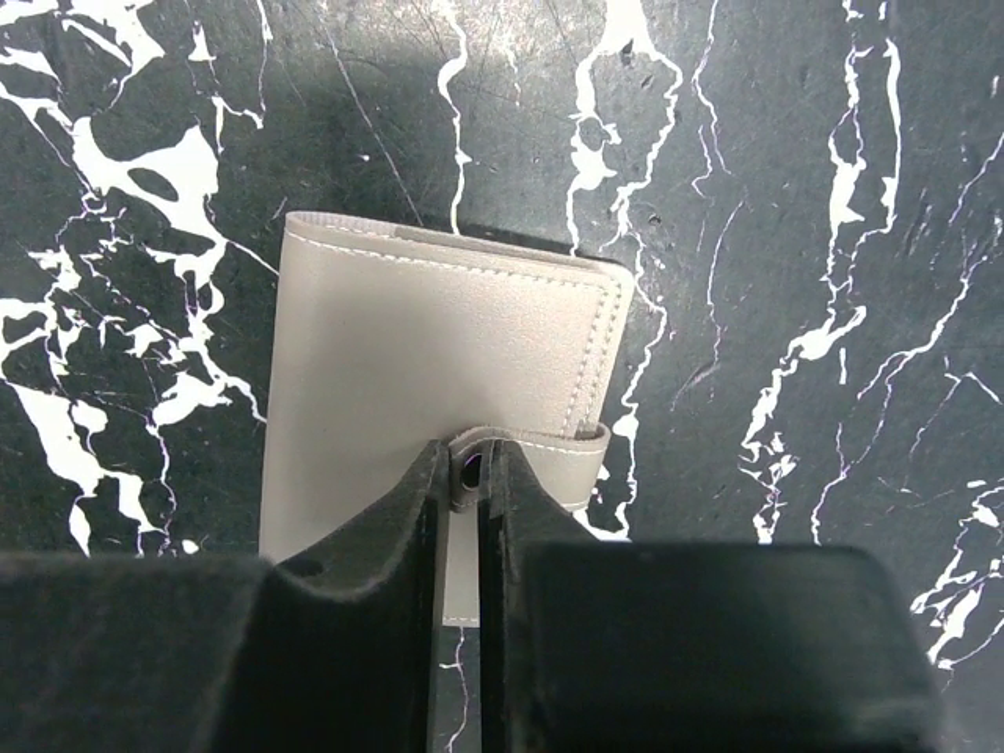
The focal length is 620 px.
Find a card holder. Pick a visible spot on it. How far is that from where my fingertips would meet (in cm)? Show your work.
Where the fingertips would meet: at (469, 452), depth ≈ 14.9 cm
Card holder: at (419, 336), depth ≈ 13.9 cm
Ahead = object depth - fingertip depth = 13.9 - 14.9 = -1.0 cm
Right of the fingertips ≈ -1.1 cm
Down from the fingertips ≈ -2.7 cm
Distance = √(ahead² + right² + down²) = √((-1.0)² + (-1.1)² + (-2.7)²) = 3.1 cm
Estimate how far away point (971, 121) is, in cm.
14.7
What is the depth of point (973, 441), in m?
0.190
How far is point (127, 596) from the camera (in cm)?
3.2
